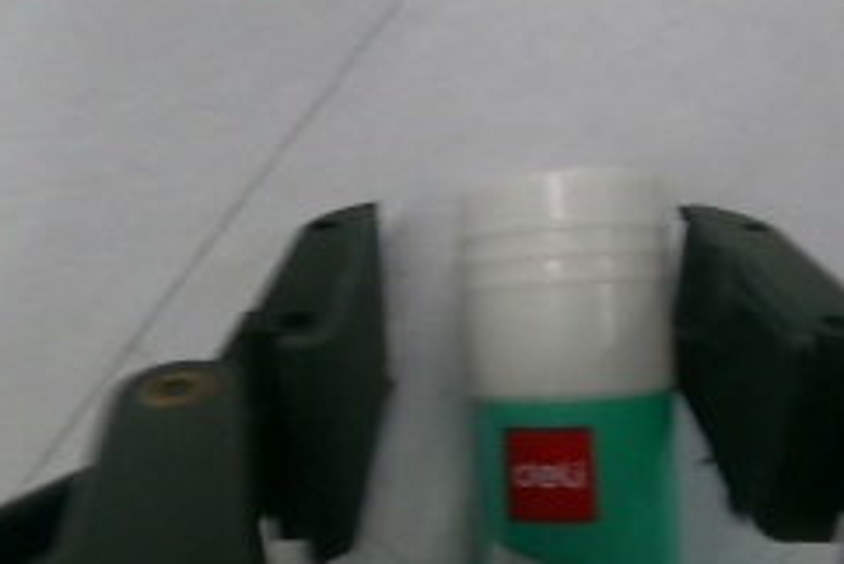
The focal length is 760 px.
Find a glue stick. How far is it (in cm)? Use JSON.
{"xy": [579, 499], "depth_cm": 8.4}
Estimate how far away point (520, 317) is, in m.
0.086
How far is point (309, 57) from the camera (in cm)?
10.9
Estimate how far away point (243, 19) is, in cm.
10.9
